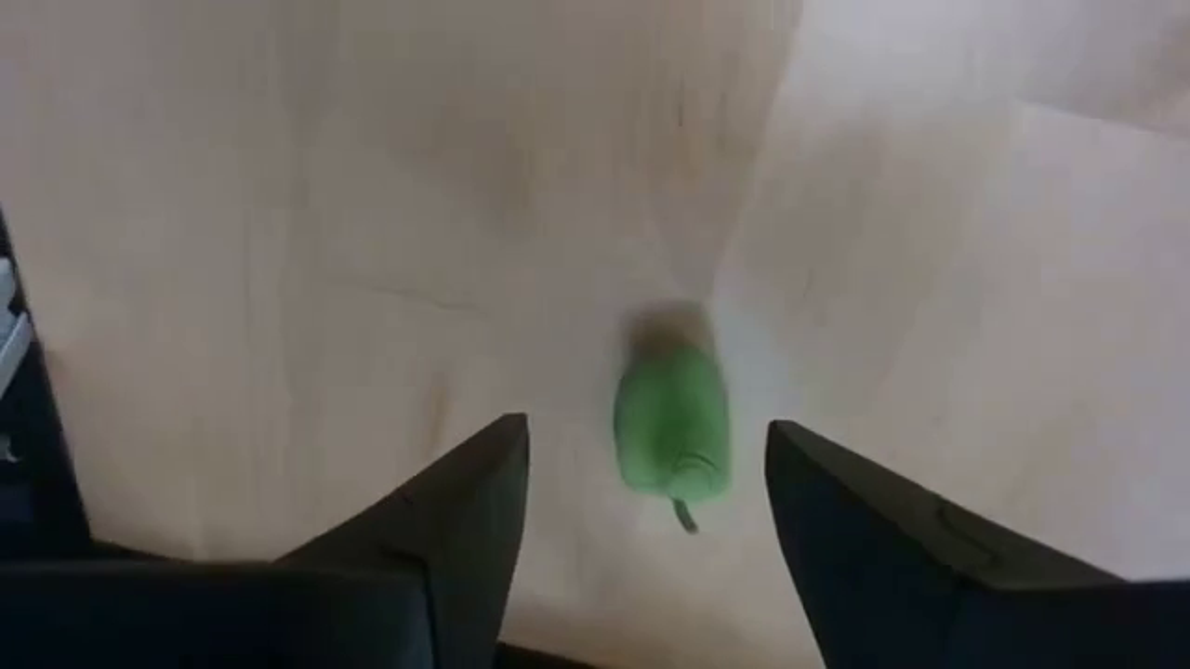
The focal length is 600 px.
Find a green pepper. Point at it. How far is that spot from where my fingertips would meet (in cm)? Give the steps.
Where the fingertips would meet: at (656, 439), depth ≈ 10.9 cm
Green pepper: at (672, 426), depth ≈ 13.3 cm
Ahead = object depth − fingertip depth = 13.3 − 10.9 = 2.4 cm
Right of the fingertips ≈ 0.6 cm
Down from the fingertips ≈ 0.1 cm
Distance = √(ahead² + right² + down²) = √(2.4² + 0.6² + 0.1²) = 2.5 cm
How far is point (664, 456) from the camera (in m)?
0.133
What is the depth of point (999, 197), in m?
0.122
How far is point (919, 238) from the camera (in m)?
0.127
